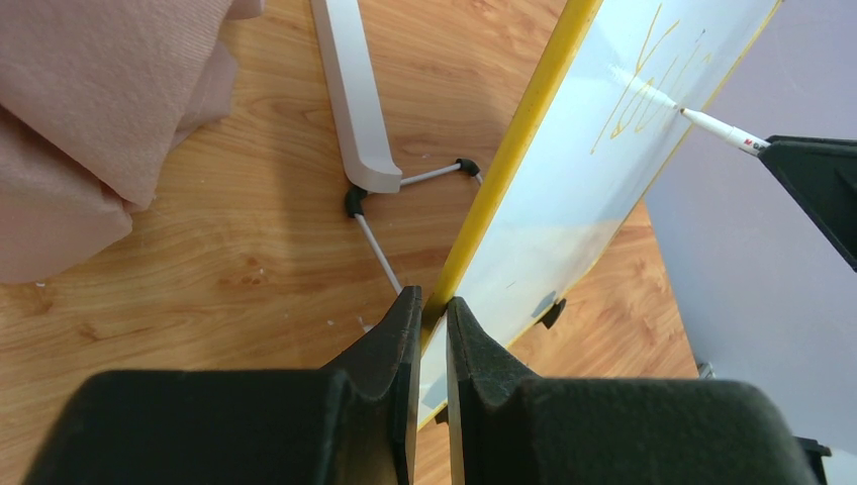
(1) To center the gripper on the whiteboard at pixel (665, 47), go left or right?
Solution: right
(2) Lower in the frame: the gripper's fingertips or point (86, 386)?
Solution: Point (86, 386)
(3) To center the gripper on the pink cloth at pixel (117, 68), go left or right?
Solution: left
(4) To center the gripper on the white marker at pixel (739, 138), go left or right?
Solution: right
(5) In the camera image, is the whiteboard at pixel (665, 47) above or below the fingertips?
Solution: Above
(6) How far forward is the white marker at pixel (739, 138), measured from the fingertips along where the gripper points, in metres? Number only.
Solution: 0.135
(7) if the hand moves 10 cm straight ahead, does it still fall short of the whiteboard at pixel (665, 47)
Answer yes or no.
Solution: No
